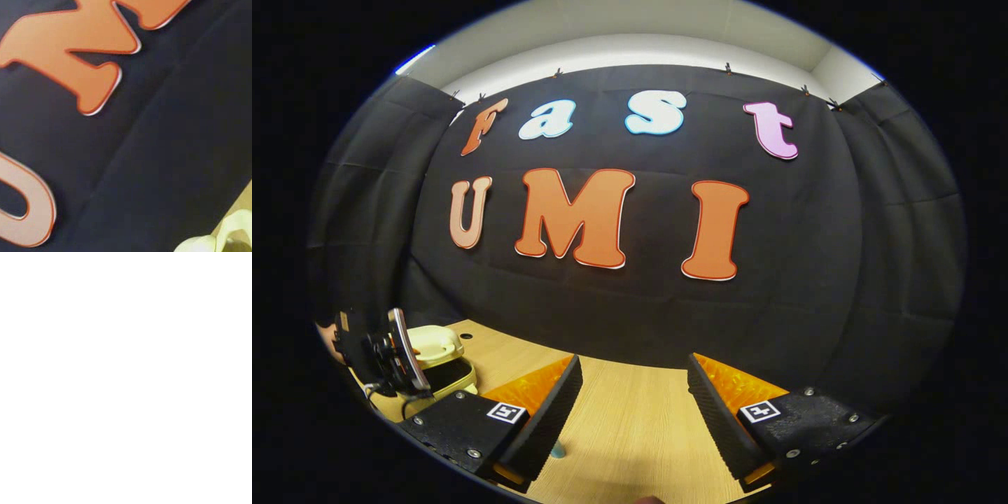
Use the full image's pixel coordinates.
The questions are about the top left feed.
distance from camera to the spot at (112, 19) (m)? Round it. 0.57 m
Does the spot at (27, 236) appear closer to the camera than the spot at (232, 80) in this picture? nope
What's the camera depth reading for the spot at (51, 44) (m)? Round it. 0.60 m
